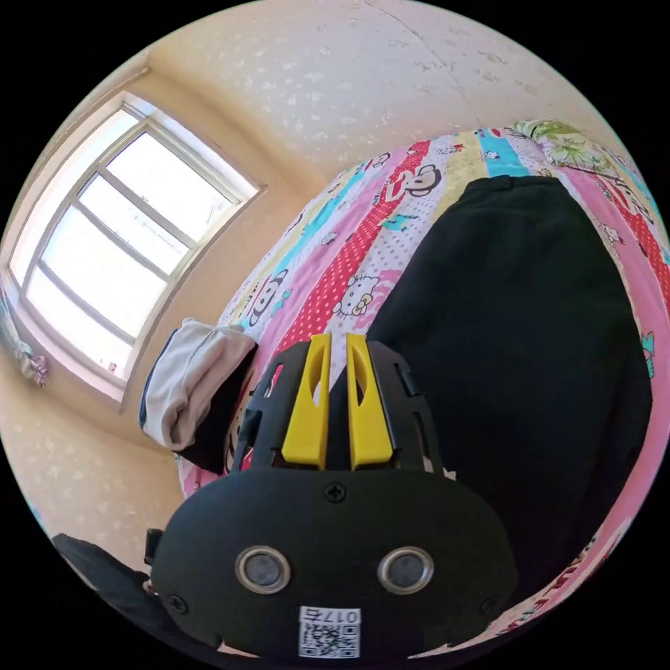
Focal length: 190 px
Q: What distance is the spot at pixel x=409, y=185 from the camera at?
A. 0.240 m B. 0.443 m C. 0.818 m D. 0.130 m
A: B
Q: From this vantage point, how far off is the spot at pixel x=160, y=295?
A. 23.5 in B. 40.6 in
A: B
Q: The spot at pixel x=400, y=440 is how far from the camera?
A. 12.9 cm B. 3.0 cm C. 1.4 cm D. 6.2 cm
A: D
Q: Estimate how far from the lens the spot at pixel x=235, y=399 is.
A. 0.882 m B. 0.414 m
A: B
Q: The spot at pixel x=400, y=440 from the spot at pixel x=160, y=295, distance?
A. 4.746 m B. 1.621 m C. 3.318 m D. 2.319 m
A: B
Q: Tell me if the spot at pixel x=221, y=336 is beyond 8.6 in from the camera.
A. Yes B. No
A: A
